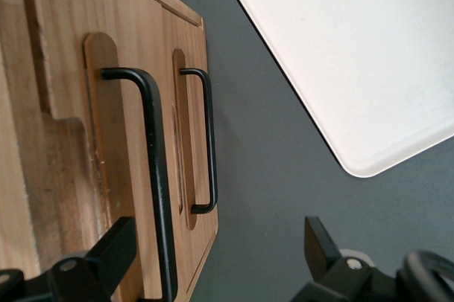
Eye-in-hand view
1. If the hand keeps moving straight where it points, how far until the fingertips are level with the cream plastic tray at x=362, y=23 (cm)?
Approximately 25.9 cm
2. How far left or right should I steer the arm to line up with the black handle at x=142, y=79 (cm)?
Left 4.4 cm
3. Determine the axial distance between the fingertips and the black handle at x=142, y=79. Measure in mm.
Approximately 23 mm
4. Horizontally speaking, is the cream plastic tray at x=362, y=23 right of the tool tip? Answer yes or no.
Yes
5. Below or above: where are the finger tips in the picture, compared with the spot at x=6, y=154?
Below
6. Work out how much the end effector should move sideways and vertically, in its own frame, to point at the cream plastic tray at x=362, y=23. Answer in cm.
Right 18.3 cm, up 15.9 cm
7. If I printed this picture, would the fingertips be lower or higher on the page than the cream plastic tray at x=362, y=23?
Lower
